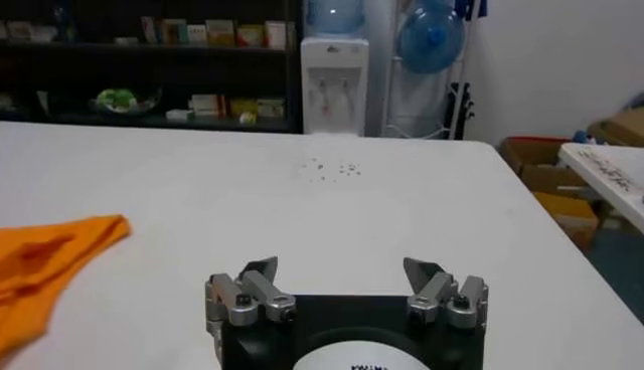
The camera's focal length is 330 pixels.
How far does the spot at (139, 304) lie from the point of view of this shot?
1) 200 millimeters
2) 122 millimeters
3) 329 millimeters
3
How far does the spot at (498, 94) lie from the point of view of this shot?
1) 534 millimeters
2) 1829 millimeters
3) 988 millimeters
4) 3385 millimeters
2
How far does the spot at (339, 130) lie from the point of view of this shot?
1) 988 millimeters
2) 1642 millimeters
2
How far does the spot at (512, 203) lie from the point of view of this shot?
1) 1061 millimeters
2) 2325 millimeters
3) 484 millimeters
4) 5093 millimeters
3
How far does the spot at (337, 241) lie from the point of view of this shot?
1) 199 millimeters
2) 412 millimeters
2
